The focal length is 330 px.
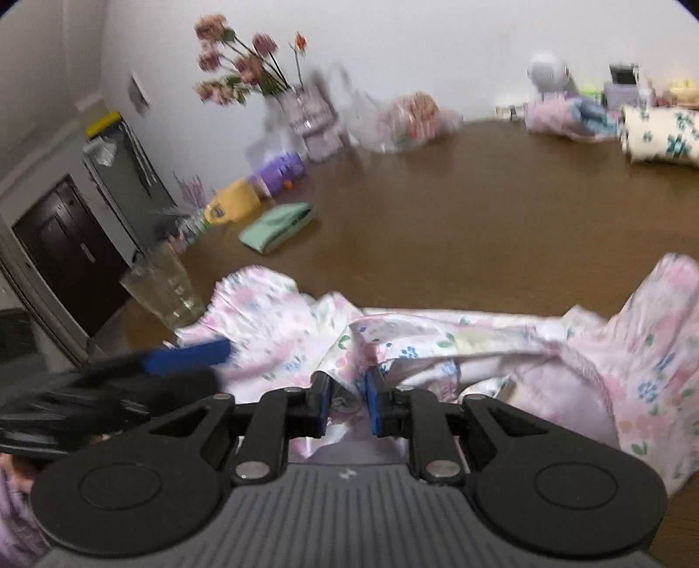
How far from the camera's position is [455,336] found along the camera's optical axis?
0.479ft

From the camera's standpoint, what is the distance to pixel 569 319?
6.66 inches

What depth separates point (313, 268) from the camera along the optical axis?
14.81 inches

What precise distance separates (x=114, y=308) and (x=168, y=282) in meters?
3.991

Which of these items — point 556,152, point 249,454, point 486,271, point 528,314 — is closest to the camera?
point 249,454

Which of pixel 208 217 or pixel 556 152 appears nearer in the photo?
pixel 556 152

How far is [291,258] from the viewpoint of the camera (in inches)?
16.80

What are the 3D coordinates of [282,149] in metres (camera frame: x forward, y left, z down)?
(0.852, 0.194, -0.418)

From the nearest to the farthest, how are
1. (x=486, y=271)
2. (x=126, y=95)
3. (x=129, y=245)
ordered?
(x=486, y=271) → (x=126, y=95) → (x=129, y=245)

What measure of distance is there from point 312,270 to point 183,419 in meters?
0.308

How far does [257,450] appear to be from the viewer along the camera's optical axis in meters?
0.062

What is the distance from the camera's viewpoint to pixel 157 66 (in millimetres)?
1365

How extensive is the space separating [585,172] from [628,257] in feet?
0.549

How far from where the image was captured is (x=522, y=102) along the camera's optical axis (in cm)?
52.9

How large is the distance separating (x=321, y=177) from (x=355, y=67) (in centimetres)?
35.4

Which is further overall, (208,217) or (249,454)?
(208,217)

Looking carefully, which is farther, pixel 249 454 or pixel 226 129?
pixel 226 129

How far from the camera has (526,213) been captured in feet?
0.915

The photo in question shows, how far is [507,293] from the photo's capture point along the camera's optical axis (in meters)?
0.217

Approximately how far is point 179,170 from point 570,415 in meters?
2.704

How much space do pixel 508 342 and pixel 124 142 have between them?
3.585 m

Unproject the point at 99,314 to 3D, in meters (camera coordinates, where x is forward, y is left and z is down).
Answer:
(3.210, 3.122, 0.214)

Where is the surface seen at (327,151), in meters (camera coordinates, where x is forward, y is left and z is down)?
(0.881, 0.067, -0.420)
